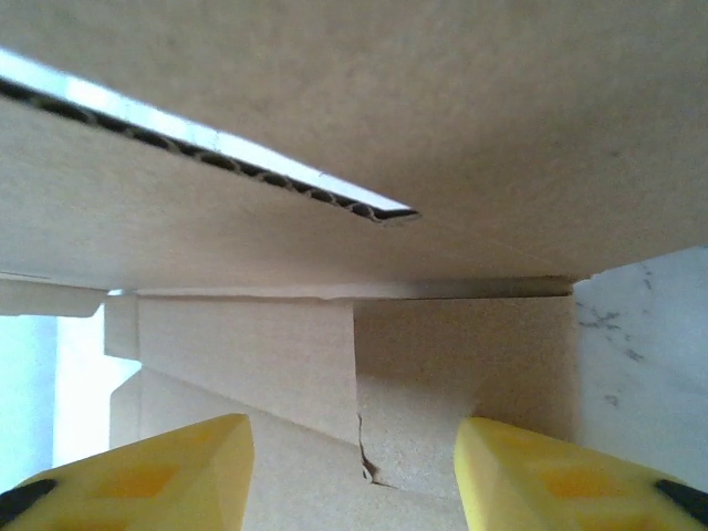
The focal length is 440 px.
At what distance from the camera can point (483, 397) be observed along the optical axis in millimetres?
93

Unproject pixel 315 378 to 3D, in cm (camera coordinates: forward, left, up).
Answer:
(14.7, 1.3, -3.7)

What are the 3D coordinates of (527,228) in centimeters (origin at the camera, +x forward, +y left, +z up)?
(6.6, -2.6, 0.6)

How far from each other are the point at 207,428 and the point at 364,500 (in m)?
0.069

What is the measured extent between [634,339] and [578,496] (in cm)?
3.3

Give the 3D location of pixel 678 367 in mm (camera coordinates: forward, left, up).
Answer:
(75, -57, -17)

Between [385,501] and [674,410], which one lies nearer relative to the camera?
[674,410]

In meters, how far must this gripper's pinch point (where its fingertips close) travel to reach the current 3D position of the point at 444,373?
0.024

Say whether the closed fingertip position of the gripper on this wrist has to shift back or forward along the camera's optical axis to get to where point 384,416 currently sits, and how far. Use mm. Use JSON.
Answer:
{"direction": "forward", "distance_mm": 17}

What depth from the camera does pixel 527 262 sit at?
0.085 m

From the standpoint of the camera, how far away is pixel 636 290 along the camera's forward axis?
8.0cm

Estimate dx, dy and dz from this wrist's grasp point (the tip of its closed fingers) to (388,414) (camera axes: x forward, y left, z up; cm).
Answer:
(1.7, -0.8, -0.1)

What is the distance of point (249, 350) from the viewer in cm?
17.9

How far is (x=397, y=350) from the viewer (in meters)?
0.108

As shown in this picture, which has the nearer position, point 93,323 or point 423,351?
point 423,351

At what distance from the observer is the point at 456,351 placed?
9.7 centimetres

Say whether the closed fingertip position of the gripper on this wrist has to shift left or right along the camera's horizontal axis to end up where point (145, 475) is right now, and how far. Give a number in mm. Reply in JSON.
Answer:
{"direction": "left", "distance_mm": 34}

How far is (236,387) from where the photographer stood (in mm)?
189

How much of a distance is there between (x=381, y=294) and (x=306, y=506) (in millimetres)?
84

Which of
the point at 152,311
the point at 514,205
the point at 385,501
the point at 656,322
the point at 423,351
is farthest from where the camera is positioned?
the point at 152,311

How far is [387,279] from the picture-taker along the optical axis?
0.118 meters

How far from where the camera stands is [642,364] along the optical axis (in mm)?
79

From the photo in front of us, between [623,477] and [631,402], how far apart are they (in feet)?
0.067

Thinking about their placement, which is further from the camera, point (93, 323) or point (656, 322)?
point (93, 323)

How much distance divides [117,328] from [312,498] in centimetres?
23.7

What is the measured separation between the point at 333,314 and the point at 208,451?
72 millimetres

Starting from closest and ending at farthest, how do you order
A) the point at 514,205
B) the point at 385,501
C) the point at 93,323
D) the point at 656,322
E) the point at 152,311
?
1. the point at 514,205
2. the point at 656,322
3. the point at 385,501
4. the point at 152,311
5. the point at 93,323
